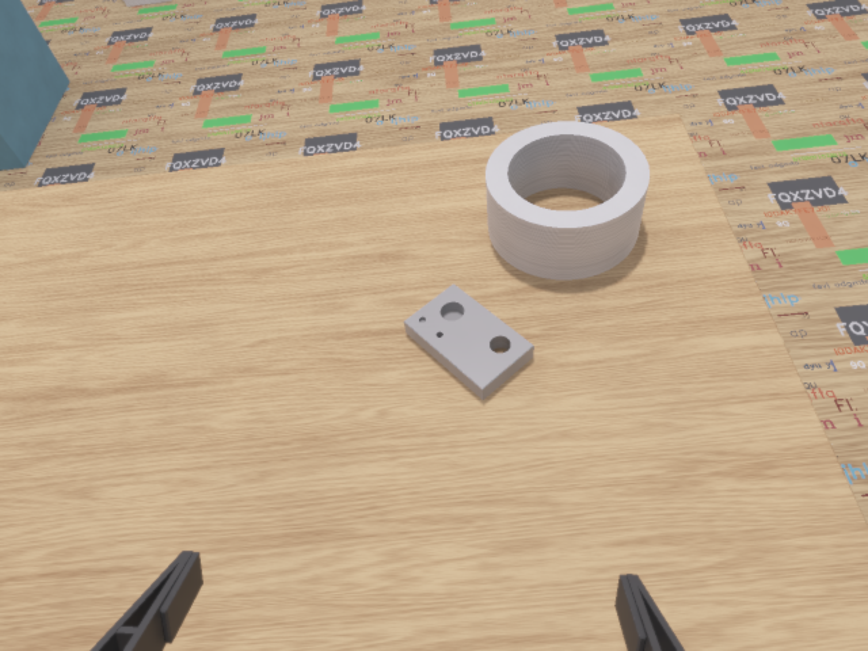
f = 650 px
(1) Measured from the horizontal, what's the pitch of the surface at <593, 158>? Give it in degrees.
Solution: 90
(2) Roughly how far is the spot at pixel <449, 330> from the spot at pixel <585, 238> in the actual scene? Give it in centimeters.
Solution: 10
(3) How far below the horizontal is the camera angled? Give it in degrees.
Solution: 52
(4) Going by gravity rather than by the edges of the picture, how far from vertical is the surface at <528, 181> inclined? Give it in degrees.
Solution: 0
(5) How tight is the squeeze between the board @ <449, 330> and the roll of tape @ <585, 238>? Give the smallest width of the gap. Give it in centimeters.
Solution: 4
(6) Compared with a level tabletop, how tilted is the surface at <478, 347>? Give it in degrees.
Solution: 0
